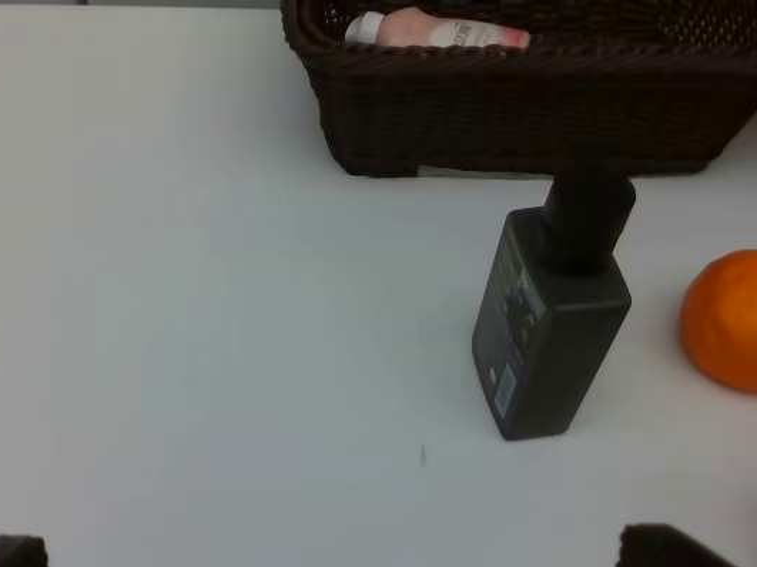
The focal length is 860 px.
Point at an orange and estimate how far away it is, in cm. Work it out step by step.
Location: (720, 299)
Opposite edges: (718, 261), (718, 381)
Span in pixels = 381 - 261 = 120 px
Physical span ~ 6.2 cm
Depth = focal length * physical span / span in pixels = 860 * 6.2 / 120 = 44.4 cm
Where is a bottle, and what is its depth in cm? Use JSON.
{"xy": [555, 305], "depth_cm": 35.5}
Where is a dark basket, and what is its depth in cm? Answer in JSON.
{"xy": [637, 84], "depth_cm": 46.8}
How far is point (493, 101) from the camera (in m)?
0.486
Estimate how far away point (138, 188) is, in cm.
55.2
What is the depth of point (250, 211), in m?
0.540
